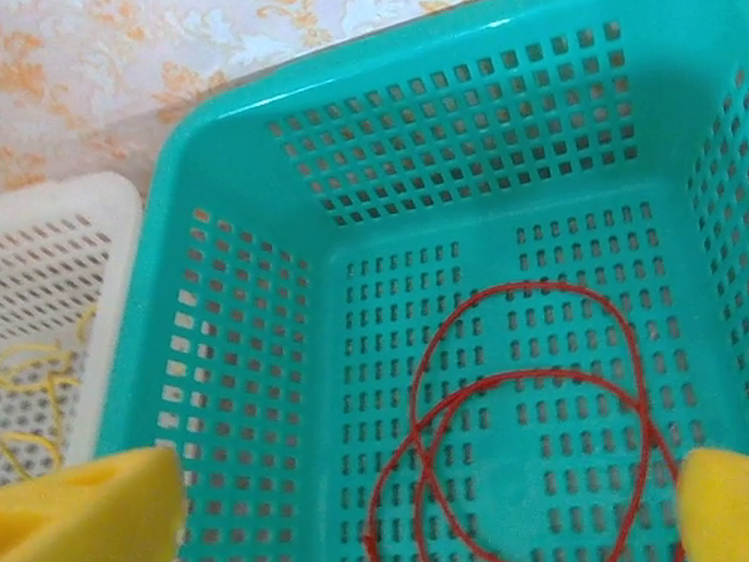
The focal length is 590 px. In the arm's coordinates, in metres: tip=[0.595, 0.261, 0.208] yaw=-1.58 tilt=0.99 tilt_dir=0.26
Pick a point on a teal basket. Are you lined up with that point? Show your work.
Teal basket: at (622, 130)
Spot straight below the gripper: (596, 528)
Gap right in the picture ≈ 0.039 m
Gap up in the picture ≈ 0.167 m
Picture right, in the arm's axes = (cos(yaw), sin(yaw)) = (cos(-1.58), sin(-1.58)) = (-0.009, -1.000)
Picture up, in the arm's axes = (-sin(yaw), cos(yaw)) = (1.000, -0.009)
Move = gap right · picture right + gap up · picture up = 0.039 · (-0.009, -1.000) + 0.167 · (1.000, -0.009) = (0.167, -0.041) m
New position = tip + move = (0.595, 0.261) + (0.167, -0.041) = (0.762, 0.220) m
Distance to move = √(0.167² + (-0.041)²) = 0.172 m
Lined up (within 0.02 m)? 0.172 ≥ 0.02, so no
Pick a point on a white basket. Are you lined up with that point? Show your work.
White basket: at (44, 253)
Spot straight below the gripper: (596, 528)
Gap right in the picture ≈ -0.273 m
Gap up in the picture ≈ 0.142 m
Picture right, in the arm's axes = (cos(yaw), sin(yaw)) = (cos(-1.58), sin(-1.58)) = (-0.009, -1.000)
Picture up, in the arm's axes = (-sin(yaw), cos(yaw)) = (1.000, -0.009)
Move = gap right · picture right + gap up · picture up = -0.273 · (-0.009, -1.000) + 0.142 · (1.000, -0.009) = (0.144, 0.272) m
New position = tip + move = (0.595, 0.261) + (0.144, 0.272) = (0.739, 0.533) m
Distance to move = √(0.144² + 0.272²) = 0.308 m
Lined up (within 0.02 m)? 0.308 ≥ 0.02, so no
